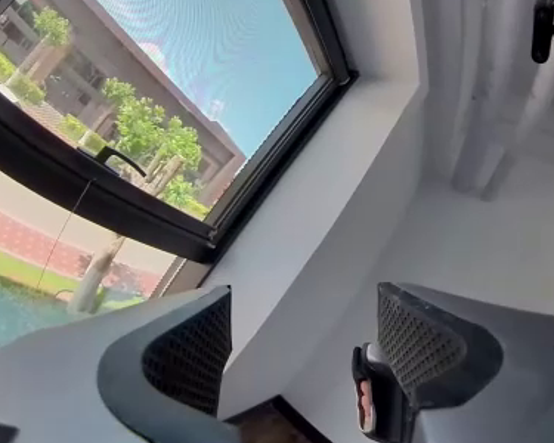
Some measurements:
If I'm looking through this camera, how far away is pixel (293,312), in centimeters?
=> In camera coordinates, pixel (293,312) has a depth of 68.7 cm.
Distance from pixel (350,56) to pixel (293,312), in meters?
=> From pixel (293,312) to pixel (350,56) it is 0.856 m.
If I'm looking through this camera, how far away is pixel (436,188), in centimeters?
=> In camera coordinates, pixel (436,188) has a depth of 126.3 cm.
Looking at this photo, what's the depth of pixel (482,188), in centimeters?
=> Relative to the camera, pixel (482,188) sits at a depth of 95.5 cm.
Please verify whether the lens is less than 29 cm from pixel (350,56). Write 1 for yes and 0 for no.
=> 0
